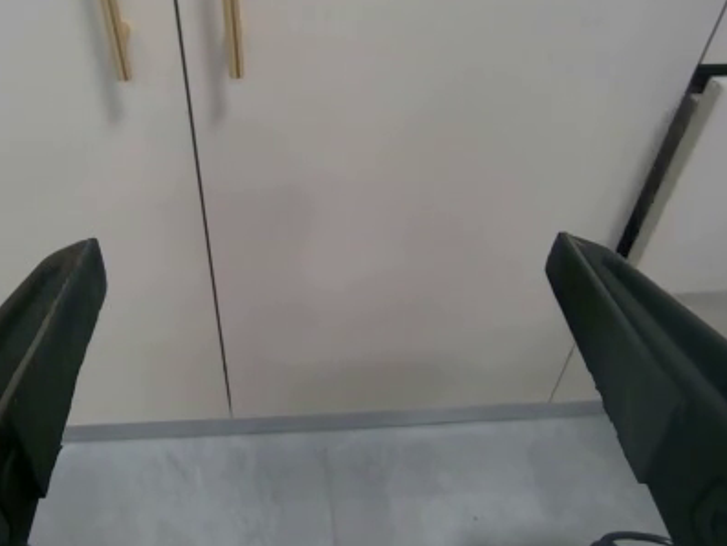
- deeper of point 200,26 and point 608,120: point 608,120
- 3D distance between point 608,120 and point 200,26 (cm): 34
- point 41,114 observed depth (cm): 43
- range to point 508,262 (cm): 61
- point 160,502 distance from lens (cm): 71
- further back: point 347,400 or point 365,248: point 347,400
- est. distance point 160,502 to point 365,248 (cm): 43
